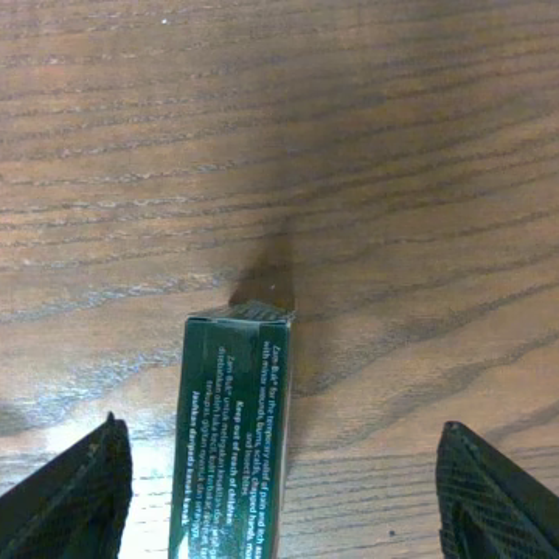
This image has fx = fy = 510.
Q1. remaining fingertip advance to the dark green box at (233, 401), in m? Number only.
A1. 0.018

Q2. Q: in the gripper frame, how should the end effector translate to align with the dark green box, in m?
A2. 0.011 to the left and 0.000 up

